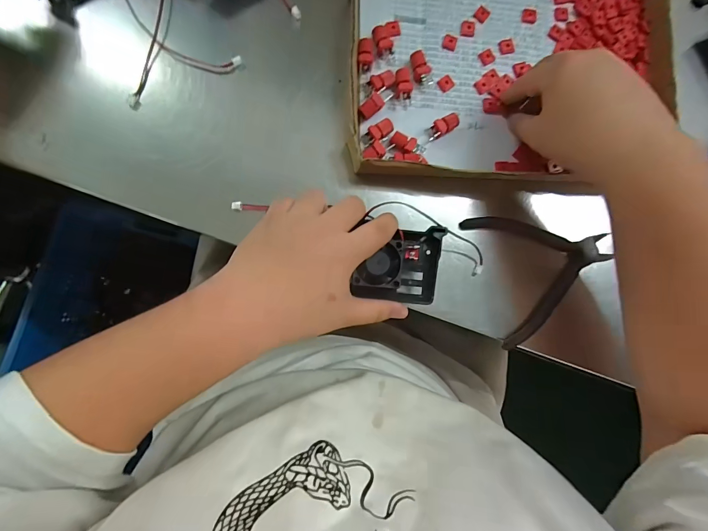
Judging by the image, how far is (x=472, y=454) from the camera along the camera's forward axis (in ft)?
0.905

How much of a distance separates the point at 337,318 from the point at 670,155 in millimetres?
250

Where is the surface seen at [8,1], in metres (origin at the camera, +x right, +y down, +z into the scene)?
(-0.349, -0.267, 0.352)

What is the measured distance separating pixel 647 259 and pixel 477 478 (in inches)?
8.00

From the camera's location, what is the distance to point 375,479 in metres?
0.248

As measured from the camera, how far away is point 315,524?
7.65 inches

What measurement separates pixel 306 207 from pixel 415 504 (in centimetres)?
22.0

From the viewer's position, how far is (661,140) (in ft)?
0.759

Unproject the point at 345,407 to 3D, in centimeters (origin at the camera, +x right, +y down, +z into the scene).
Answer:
(-0.7, 11.6, 28.4)

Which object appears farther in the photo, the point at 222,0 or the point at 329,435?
the point at 222,0

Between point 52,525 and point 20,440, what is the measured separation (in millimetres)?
53

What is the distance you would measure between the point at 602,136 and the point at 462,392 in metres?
0.317

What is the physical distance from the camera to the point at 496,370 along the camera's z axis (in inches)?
18.24

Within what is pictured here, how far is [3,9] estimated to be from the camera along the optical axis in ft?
1.150

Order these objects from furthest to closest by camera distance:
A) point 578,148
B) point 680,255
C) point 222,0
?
1. point 222,0
2. point 578,148
3. point 680,255

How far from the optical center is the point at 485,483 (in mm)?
249

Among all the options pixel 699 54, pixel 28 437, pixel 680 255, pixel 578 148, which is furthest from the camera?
pixel 699 54

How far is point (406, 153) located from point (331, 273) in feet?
0.462

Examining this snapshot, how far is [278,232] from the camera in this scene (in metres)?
0.257

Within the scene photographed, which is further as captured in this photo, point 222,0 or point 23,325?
point 23,325

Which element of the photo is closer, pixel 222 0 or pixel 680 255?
pixel 680 255

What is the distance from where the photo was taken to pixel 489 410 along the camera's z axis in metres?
0.443

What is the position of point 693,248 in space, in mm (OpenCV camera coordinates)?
(232, -11, 237)
